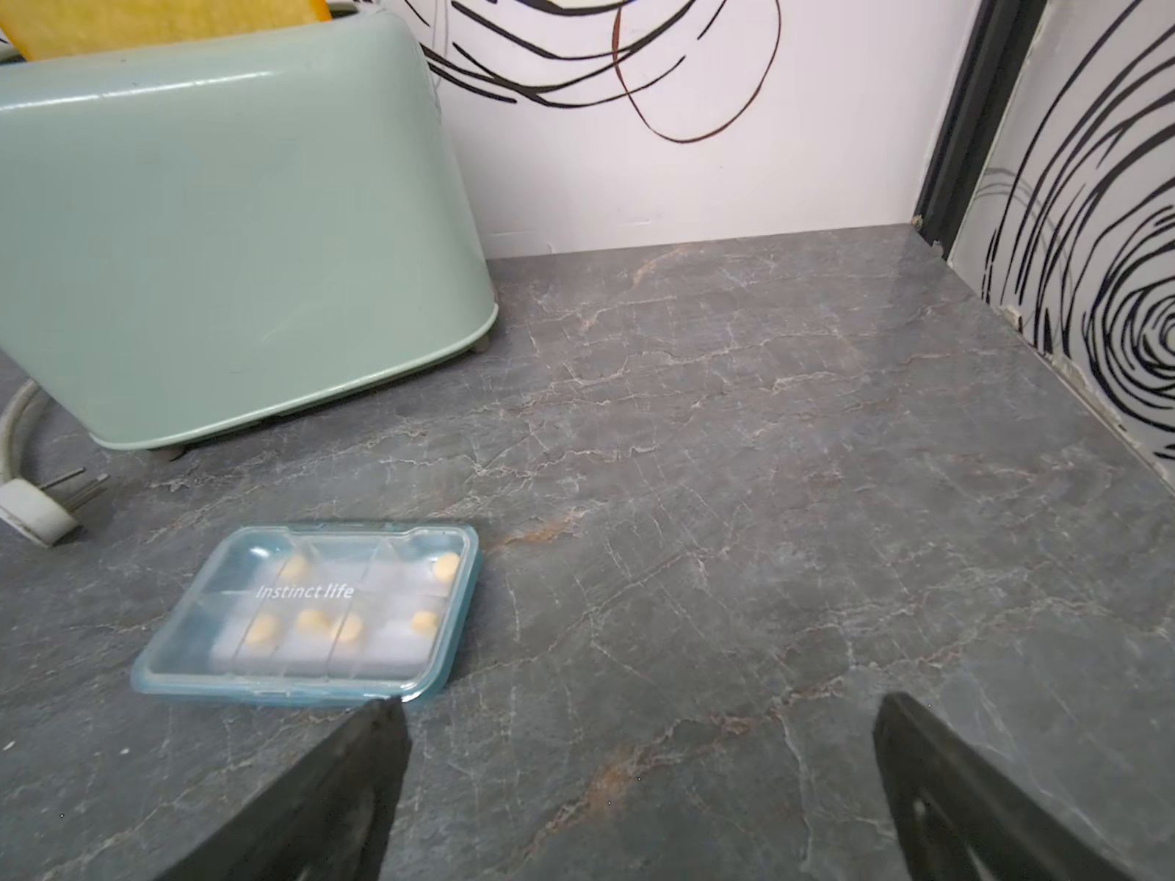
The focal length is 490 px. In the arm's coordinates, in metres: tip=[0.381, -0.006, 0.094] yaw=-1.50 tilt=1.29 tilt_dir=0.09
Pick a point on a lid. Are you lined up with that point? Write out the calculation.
Lid: pixel (322, 613)
Spot straight below the gripper: (658, 829)
Gap right in the picture ≈ -0.127 m
Gap up in the picture ≈ 0.060 m
Picture right, in the arm's axes = (cos(yaw), sin(yaw)) = (cos(-1.50), sin(-1.50)) = (0.071, -0.997)
Picture up, in the arm's axes = (-sin(yaw), cos(yaw)) = (0.997, 0.071)
Move = gap right × picture right + gap up × picture up = -0.127 × (0.071, -0.997) + 0.060 × (0.997, 0.071) = (0.051, 0.131) m
Target = tip + move = (0.381, -0.006) + (0.051, 0.131) = (0.432, 0.125) m
Length of the move = √(0.051² + 0.131²) = 0.141 m
Lined up (within 0.02 m)? 0.141 ≥ 0.02, so no
